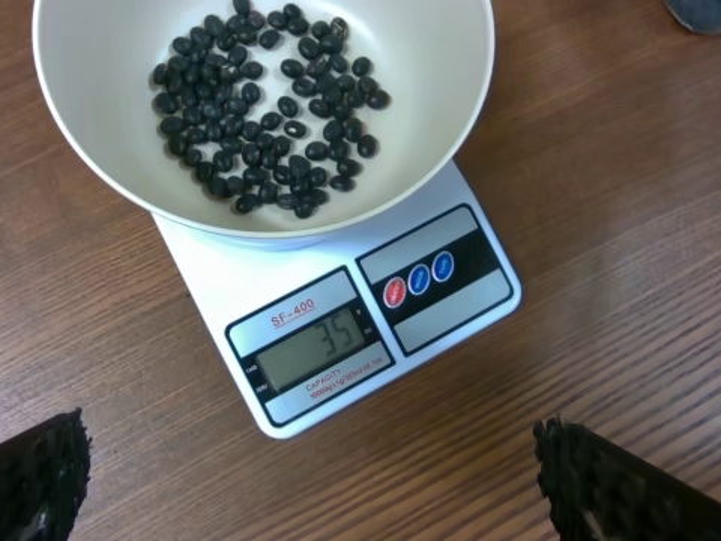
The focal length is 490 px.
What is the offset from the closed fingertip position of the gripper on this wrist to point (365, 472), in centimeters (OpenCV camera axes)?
(1.0, 7.0, 15.5)

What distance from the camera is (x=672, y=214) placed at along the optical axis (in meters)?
0.30

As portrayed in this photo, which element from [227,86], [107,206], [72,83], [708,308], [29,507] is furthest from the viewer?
[708,308]

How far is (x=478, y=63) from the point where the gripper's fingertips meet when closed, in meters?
0.15

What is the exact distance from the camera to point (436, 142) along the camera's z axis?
19.8cm

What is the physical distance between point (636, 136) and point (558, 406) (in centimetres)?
17.1

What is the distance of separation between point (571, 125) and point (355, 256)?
163 millimetres

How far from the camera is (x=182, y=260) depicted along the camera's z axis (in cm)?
23.3

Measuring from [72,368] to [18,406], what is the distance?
0.03 m

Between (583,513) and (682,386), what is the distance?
0.24 metres

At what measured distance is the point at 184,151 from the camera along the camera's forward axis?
224 mm

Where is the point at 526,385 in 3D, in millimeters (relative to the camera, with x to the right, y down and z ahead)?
(89, 62, 269)

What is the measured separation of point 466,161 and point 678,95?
0.481ft

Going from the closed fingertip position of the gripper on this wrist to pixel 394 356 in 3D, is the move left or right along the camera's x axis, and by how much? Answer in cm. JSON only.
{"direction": "right", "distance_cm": 2.4}

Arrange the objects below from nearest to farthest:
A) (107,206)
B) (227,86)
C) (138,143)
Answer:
(138,143) → (227,86) → (107,206)

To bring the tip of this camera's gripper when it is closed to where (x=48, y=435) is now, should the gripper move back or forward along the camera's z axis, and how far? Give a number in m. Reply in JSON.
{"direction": "back", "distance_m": 0.017}

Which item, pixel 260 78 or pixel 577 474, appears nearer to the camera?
pixel 577 474

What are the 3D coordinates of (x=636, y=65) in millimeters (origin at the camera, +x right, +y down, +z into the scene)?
(172, -129, 316)

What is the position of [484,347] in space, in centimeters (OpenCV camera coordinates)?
(6.7, 4.2, 27.0)

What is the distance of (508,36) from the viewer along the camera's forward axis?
308mm

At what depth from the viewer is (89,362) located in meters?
0.24

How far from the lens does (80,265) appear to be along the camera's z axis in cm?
24.8

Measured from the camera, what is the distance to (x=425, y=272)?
252 mm

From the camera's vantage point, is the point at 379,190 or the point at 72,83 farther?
the point at 379,190

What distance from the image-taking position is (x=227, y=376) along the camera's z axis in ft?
0.81

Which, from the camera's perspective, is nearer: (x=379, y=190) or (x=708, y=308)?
(x=379, y=190)

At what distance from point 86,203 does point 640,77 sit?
34.0cm
